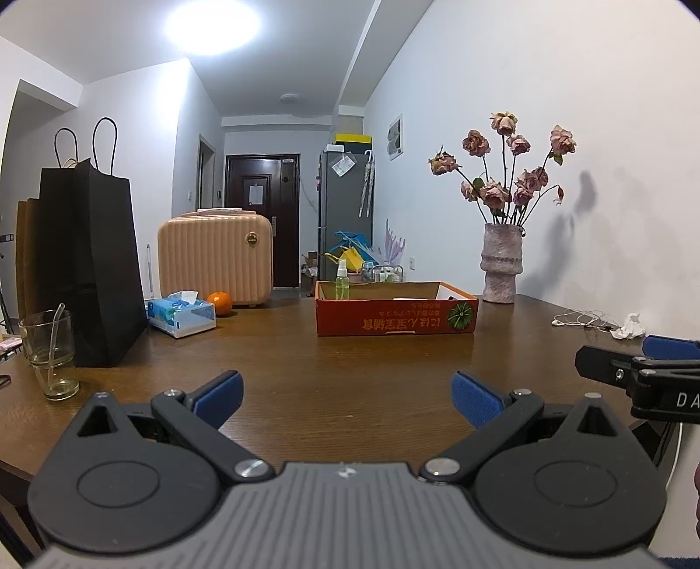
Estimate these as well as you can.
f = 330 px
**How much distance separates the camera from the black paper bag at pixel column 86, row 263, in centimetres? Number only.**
37.2

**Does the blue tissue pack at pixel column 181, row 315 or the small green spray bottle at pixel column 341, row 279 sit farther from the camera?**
small green spray bottle

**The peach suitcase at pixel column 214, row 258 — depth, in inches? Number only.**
30.3

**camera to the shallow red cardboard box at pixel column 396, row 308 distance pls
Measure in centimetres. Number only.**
61.6

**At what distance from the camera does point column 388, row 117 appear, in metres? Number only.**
2.715

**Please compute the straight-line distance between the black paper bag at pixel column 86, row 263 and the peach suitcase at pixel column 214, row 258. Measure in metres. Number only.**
0.404

